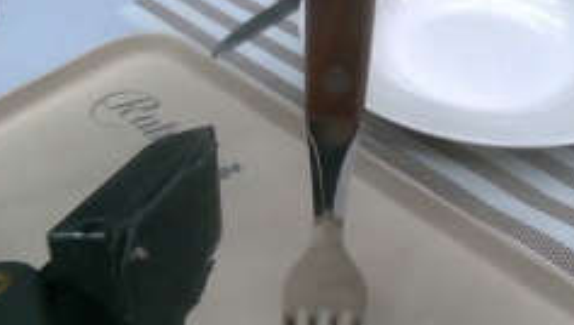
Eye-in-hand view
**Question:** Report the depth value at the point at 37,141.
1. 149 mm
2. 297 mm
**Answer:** 2

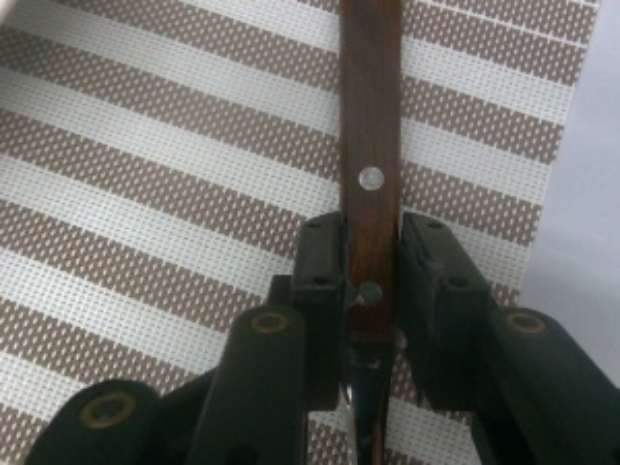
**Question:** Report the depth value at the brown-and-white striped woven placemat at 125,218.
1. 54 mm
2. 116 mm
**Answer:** 2

